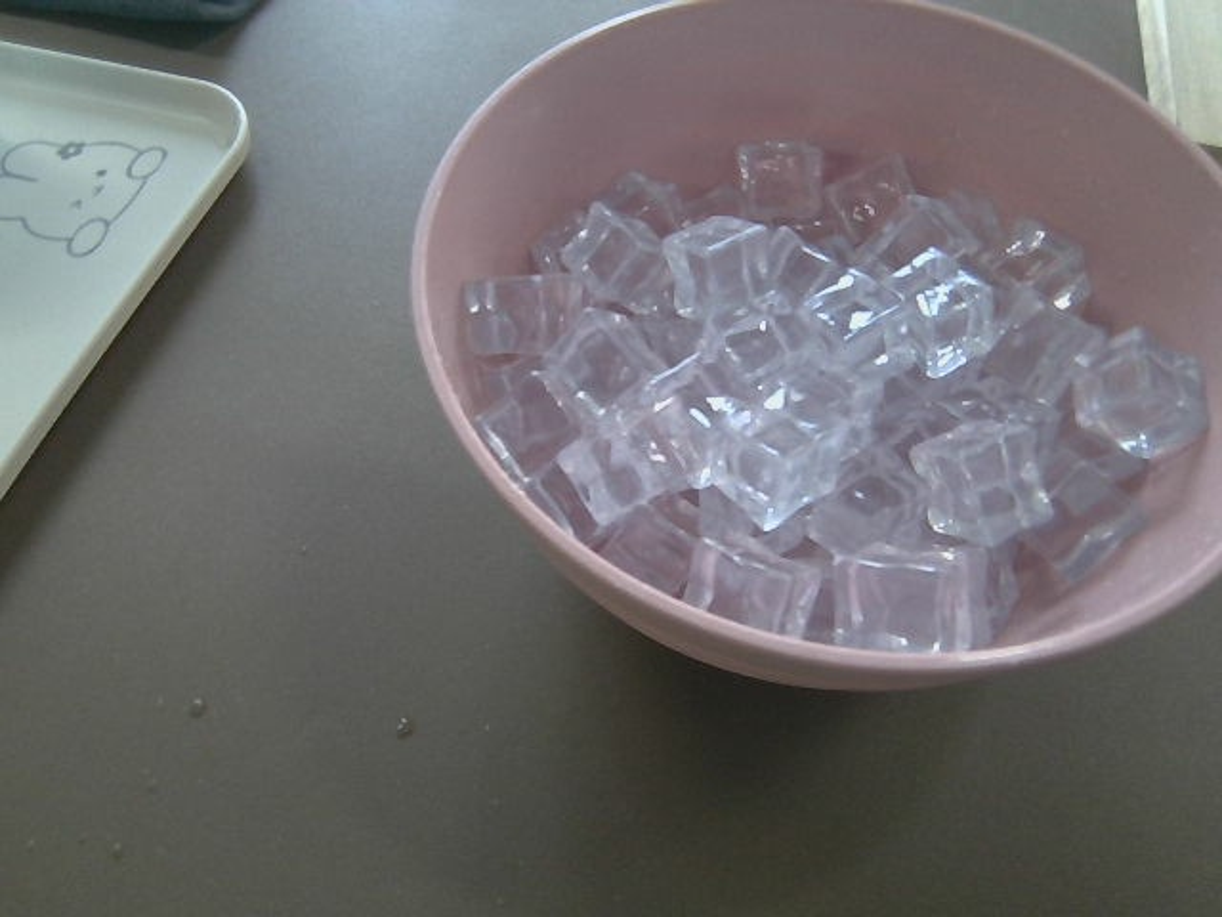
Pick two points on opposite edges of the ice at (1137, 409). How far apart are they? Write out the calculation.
True span ≈ 2.9 cm
Opposite edges: (1117, 444), (1172, 350)
Span in pixels = √((1172 - 1117)² + (444 - 350)²) = 109 px
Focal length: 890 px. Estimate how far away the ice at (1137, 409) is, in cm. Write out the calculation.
Distance = focal length · true span / span in pixels = 890 · 2.9 / 109 = 23.7 cm
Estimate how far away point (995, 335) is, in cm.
24.6
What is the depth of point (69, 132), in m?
0.356
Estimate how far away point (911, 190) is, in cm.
27.7
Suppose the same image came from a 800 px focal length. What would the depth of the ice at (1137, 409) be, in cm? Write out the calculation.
Distance = focal length · true span / span in pixels = 800 · 2.9 / 109 = 21.3 cm
